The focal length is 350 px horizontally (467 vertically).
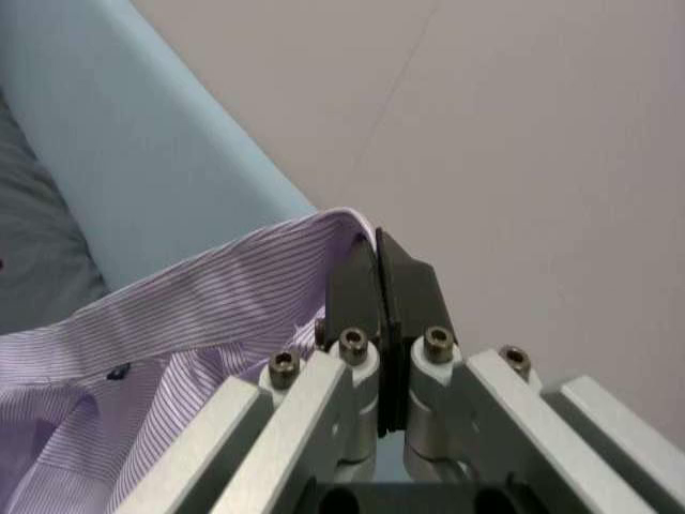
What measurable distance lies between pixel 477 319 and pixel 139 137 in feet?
2.653

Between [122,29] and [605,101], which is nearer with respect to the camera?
[605,101]

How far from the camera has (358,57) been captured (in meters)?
0.720

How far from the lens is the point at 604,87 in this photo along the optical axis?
1.751ft

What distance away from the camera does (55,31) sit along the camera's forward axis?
1.000 meters

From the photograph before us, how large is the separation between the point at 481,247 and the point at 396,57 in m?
0.323

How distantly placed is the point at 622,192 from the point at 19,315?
3.242 feet

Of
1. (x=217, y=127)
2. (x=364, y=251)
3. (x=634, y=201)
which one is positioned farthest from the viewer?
(x=217, y=127)

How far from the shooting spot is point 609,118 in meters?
0.531

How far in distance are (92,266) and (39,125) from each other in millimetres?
464

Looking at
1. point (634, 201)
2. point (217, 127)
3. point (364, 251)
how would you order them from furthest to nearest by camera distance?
point (217, 127) → point (634, 201) → point (364, 251)

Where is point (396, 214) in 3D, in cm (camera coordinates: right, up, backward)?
(11.4, 6.6, -68.2)

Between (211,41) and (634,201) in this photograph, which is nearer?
(634,201)

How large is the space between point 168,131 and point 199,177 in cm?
13.2

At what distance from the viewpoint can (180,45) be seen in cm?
95.5

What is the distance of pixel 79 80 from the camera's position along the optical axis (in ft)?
3.077

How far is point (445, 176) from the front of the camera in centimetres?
64.0

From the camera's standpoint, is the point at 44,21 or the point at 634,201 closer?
the point at 634,201

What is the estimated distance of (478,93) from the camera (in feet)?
2.018

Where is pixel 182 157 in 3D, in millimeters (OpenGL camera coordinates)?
(-344, 168, -764)

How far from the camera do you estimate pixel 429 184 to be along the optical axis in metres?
0.653

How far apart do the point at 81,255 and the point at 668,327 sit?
3.674ft

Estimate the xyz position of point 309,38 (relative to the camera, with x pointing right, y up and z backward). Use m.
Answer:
(-0.063, 0.370, -0.770)
